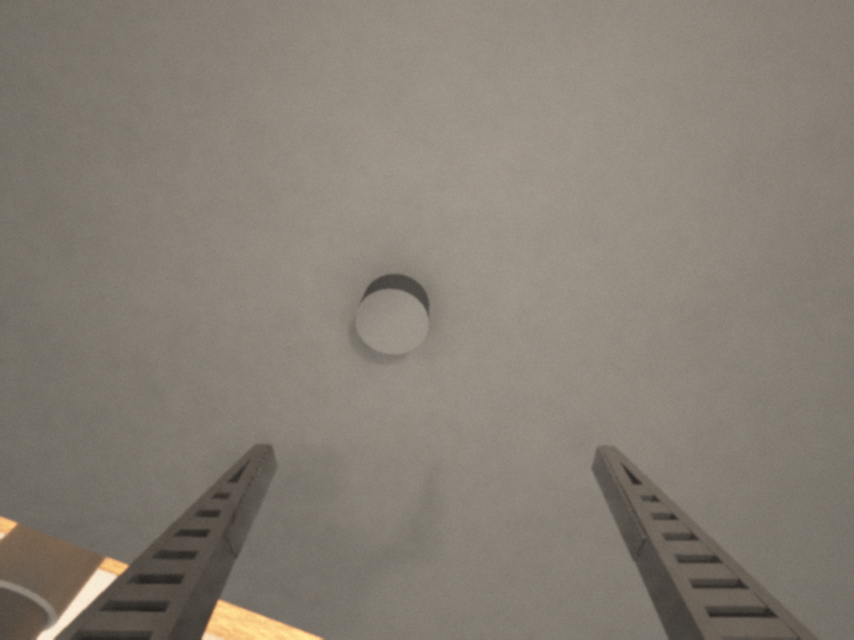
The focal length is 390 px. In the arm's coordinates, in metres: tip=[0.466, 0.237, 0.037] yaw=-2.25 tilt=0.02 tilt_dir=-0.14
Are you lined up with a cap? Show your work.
Cap: pixel (392, 314)
Spot straight below the gripper: (435, 288)
Gap right in the picture ≈ -0.022 m
Gap up in the picture ≈ -0.005 m
Picture right, in the arm's axes = (cos(yaw), sin(yaw)) = (cos(-2.25), sin(-2.25)) = (-0.628, -0.778)
Picture up, in the arm's axes = (-sin(yaw), cos(yaw)) = (0.778, -0.628)
Move = gap right × picture right + gap up × picture up = -0.022 × (-0.628, -0.778) + (-0.005) × (0.778, -0.628) = (0.010, 0.020) m
Goal = tip + move = (0.466, 0.237) + (0.010, 0.020) = (0.476, 0.257) m
Distance to move = √(0.010² + 0.020²) = 0.022 m
Lined up (within 0.02 m)? 0.022 ≥ 0.02, so no
